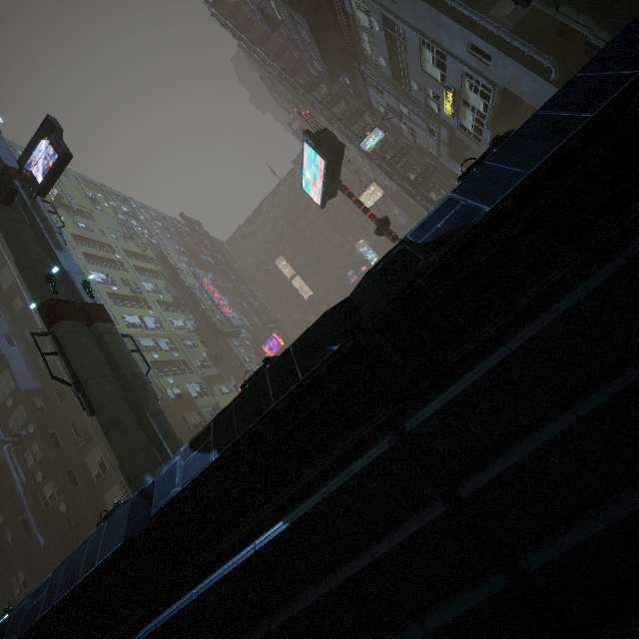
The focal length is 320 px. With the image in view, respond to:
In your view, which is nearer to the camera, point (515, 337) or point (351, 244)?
point (515, 337)

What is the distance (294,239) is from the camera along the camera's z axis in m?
69.7

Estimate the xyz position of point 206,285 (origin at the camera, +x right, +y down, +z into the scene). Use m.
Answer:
(-16.01, -4.87, 45.12)

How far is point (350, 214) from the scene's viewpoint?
215ft

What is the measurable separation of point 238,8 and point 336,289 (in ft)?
142

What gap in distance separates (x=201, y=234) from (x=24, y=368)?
1642 inches

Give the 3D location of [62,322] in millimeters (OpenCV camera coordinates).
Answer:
(-9009, 122, 11195)

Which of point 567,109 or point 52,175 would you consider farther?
point 52,175

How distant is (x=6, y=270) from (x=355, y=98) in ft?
112

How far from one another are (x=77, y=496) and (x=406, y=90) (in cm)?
3434

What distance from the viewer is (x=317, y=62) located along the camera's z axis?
2611cm

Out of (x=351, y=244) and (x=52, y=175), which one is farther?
(x=351, y=244)

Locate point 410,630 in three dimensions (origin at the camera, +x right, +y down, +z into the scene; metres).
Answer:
(1.14, 3.88, 3.99)

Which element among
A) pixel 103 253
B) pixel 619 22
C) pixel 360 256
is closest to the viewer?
pixel 619 22

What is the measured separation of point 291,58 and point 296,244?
35919 millimetres

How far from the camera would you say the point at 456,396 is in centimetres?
392

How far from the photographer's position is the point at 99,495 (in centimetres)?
2133

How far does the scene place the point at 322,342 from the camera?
5324 mm

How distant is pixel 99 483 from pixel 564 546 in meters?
26.4

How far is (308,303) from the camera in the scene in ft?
218

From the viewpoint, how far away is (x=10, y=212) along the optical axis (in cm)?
1312

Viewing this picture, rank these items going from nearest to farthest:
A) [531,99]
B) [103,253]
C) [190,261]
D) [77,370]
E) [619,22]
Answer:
1. [619,22]
2. [77,370]
3. [531,99]
4. [103,253]
5. [190,261]

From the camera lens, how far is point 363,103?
2916cm
